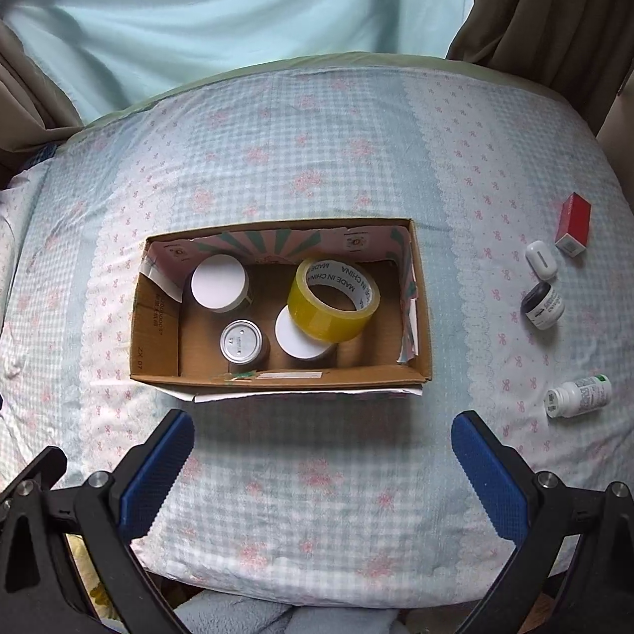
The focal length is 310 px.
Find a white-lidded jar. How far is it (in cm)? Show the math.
Pixel: (218, 284)
Opposite edges: (199, 304), (241, 262)
Apparent size = sqrt((241 - 199)^2 + (304 - 262)^2) = 59 px
True size ≈ 7.0 cm
Distance = focal length * true size / apparent size = 310 * 7.0 / 59 = 36.8 cm
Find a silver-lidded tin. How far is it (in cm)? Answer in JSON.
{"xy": [242, 341], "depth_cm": 35.0}
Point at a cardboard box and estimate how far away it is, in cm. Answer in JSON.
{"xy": [155, 329], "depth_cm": 34.1}
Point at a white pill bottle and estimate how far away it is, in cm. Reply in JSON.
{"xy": [578, 395], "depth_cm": 28.6}
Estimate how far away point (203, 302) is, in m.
0.34
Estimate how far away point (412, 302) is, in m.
0.29
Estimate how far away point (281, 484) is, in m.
0.34
